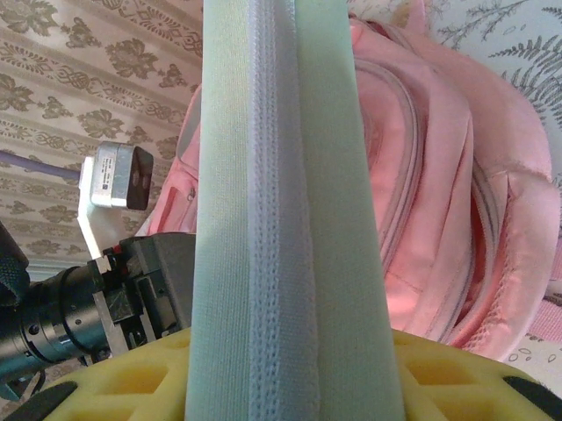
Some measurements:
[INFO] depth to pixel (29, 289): 0.213 m
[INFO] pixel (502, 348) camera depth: 0.202 m
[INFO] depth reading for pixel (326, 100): 0.073 m
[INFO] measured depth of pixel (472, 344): 0.210 m
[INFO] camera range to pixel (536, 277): 0.192 m
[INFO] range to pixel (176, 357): 0.072 m
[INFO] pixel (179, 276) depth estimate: 0.189 m
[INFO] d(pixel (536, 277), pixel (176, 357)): 0.204 m
